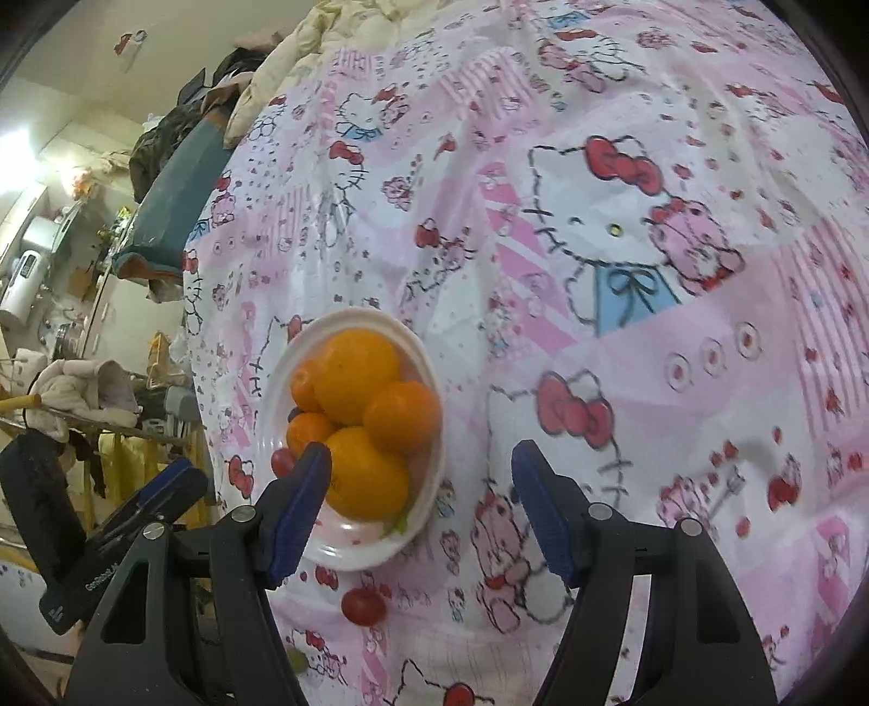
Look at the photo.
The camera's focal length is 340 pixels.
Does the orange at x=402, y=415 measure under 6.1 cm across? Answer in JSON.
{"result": true}
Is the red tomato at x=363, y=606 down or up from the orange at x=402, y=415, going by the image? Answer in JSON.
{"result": "down"}
